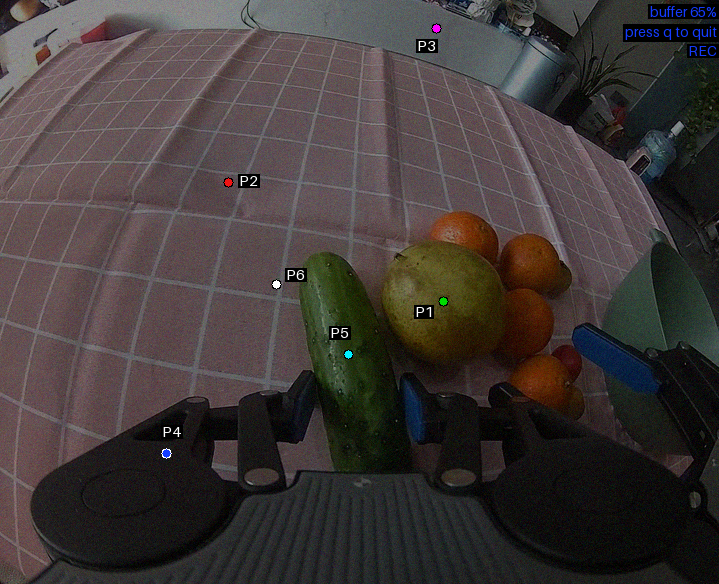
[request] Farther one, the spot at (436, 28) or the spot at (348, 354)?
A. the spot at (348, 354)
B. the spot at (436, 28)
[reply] B.
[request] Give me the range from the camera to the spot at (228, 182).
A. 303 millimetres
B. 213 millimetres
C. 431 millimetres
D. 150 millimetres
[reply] B.
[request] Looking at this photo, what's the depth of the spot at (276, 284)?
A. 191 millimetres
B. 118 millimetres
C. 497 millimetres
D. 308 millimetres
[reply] A.
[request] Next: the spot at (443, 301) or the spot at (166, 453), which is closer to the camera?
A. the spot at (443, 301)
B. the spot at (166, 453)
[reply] B.
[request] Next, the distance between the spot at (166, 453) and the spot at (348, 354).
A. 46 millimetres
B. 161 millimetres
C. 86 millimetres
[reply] C.
